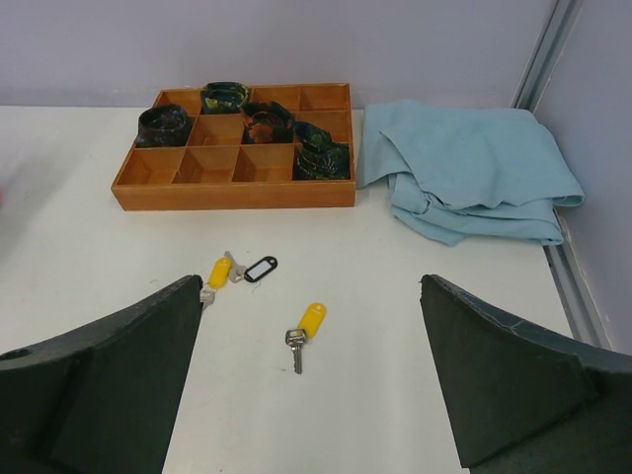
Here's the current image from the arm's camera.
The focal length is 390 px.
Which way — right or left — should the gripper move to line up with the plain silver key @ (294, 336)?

left

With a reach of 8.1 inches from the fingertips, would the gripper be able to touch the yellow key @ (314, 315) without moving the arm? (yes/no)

No.

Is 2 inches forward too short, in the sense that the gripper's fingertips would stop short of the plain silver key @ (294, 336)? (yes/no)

Yes.

